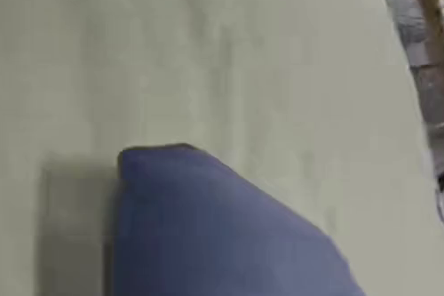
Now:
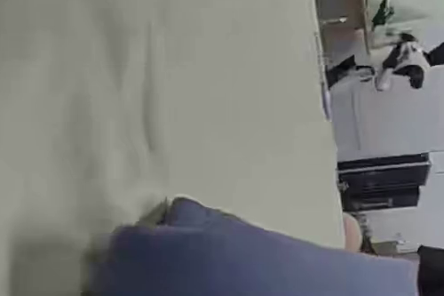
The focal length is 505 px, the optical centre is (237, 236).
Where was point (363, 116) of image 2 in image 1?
out of view
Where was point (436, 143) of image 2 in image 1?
out of view
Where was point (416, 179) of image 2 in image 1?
out of view
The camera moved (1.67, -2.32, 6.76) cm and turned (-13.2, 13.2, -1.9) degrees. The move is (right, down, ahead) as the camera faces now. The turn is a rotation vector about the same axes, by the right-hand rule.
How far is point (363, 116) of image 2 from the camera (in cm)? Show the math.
Match in image 1: out of view, so can't triangulate
Depth ~ 498.2 cm
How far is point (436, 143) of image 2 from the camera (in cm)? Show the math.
Match in image 1: out of view, so can't triangulate
Depth ~ 487.5 cm
